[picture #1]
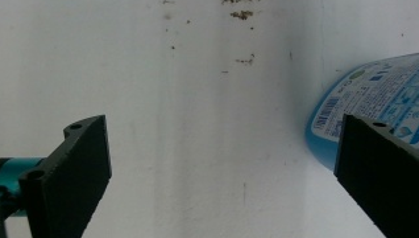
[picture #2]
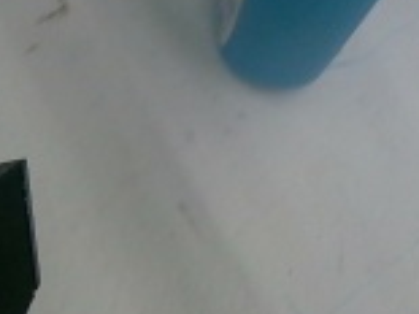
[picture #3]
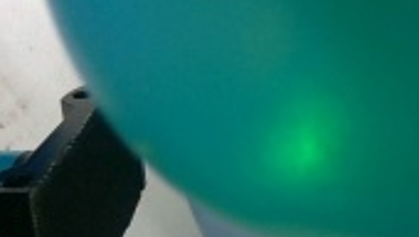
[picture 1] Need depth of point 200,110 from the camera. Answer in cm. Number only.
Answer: 21.0
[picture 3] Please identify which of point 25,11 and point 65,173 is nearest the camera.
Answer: point 65,173
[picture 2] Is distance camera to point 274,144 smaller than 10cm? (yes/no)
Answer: no
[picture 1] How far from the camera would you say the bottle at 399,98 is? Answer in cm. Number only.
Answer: 15.1
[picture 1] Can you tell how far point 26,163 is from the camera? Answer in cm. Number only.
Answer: 7.3
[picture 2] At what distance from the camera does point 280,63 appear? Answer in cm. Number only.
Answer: 21.0
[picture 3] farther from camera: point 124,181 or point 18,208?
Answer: point 124,181
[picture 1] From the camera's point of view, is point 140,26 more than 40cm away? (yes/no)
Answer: no
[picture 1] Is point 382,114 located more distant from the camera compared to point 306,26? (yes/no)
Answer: no
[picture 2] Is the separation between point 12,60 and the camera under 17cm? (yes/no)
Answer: no
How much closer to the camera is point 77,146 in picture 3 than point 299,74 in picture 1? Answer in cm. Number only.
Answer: 13.9
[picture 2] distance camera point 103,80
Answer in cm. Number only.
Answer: 23.0
